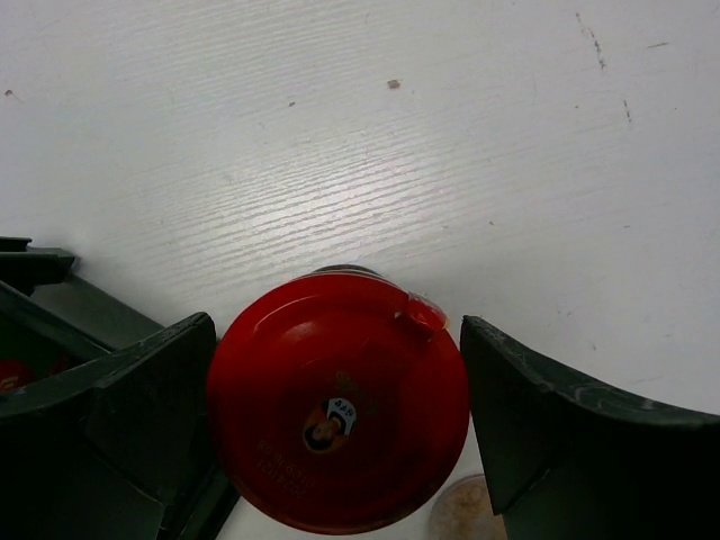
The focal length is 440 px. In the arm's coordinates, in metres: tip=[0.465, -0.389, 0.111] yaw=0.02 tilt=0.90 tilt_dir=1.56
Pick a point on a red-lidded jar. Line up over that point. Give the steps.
Red-lidded jar: at (339, 406)
Going straight down, the gripper lands at: (335, 324)
Gap right in the image: about 0.002 m
Gap up in the image: about -0.016 m
Image right, in the arm's axes = (cos(yaw), sin(yaw)) = (cos(0.02), sin(0.02)) = (1.000, 0.020)
Image up, in the arm's axes = (-sin(yaw), cos(yaw)) = (-0.020, 1.000)
Move = gap right * image right + gap up * image up = 0.002 * (1.000, 0.020) + (-0.016) * (-0.020, 1.000) = (0.002, -0.016) m
Goal = tip + move = (0.465, -0.389) + (0.002, -0.016) = (0.467, -0.405) m
Distance to move = sqrt(0.002^2 + (-0.016)^2) = 0.016 m
Already lined up (within 0.02 m)? 0.016 < 0.02, so yes
